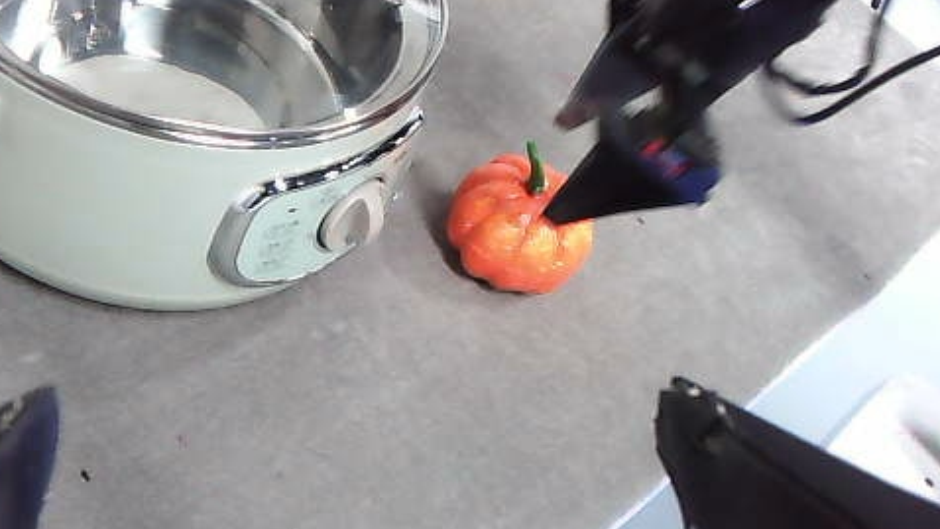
Query: Along the approach direction, how far must the gripper still advance to reach the pot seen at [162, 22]? Reply in plain English.
Result: Roughly 41.0 centimeters ahead of the tips.
Query: Can you tell me the distance from the gripper's fingers to the knob seen at [354, 221]? Reply in plain English.
Result: About 27.3 centimeters.
Query: offset fingertips→the lid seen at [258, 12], gripper frame, all three axes
Reply in plain English.
Result: The lid is 5.7 centimeters left, 1.2 centimeters up and 39.0 centimeters forward.
